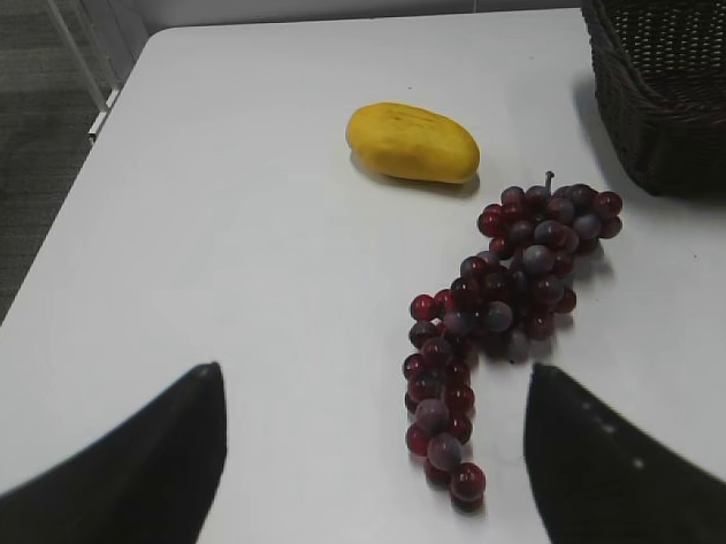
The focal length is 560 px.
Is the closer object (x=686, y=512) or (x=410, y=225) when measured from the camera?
(x=686, y=512)

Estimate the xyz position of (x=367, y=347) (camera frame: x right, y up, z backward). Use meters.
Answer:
(0.003, -0.053, -0.400)

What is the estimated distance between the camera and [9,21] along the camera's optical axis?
83.63 inches

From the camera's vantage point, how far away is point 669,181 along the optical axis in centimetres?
45.5

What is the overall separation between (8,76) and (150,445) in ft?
7.46

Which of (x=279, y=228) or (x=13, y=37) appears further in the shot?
(x=13, y=37)

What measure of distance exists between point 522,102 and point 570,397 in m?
0.50

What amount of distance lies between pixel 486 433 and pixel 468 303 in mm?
82

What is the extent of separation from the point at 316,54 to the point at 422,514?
48.2 centimetres

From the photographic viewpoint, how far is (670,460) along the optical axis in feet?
0.27

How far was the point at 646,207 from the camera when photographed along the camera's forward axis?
18.23 inches

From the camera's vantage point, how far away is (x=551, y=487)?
0.10 m

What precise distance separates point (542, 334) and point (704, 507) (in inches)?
12.68

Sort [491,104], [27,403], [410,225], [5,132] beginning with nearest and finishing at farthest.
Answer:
[27,403], [410,225], [491,104], [5,132]

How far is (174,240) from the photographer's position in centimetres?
46.9

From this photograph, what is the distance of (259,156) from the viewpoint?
525mm

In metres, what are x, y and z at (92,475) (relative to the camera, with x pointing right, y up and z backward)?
(-0.037, -0.028, -0.078)

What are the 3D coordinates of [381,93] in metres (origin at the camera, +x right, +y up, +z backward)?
(0.019, 0.182, -0.572)

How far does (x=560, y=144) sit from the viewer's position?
0.51 m

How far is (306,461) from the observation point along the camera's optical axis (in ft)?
1.17

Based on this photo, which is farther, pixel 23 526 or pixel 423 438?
pixel 423 438

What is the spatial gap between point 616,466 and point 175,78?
62.2cm

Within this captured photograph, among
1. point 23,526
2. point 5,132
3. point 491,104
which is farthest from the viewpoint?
point 5,132
